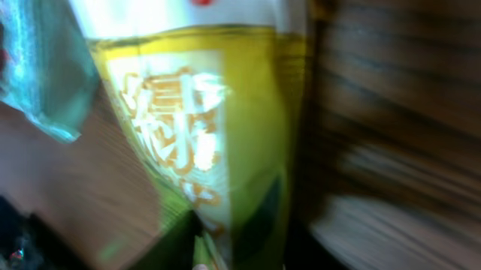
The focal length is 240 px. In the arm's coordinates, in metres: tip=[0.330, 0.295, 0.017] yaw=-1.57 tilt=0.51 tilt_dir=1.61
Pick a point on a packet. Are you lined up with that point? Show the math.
Packet: pixel (188, 55)
Going straight down, the gripper lands at: (237, 223)
Offset right in the picture ≈ -0.011 m
Offset up in the picture ≈ 0.063 m
Picture right, in the arm's axes = (cos(yaw), sin(yaw)) = (cos(-1.57), sin(-1.57)) = (0.001, -1.000)
Picture up, in the arm's axes = (-sin(yaw), cos(yaw)) = (1.000, 0.001)
Move = offset right × picture right + offset up × picture up = -0.011 × (0.001, -1.000) + 0.063 × (1.000, 0.001) = (0.063, 0.011) m
Goal = tip + move = (0.330, 0.295) + (0.063, 0.011) = (0.393, 0.306) m
Distance to move = √(0.063² + 0.011²) = 0.064 m
Lined up (within 0.02 m)? 0.064 ≥ 0.02, so no
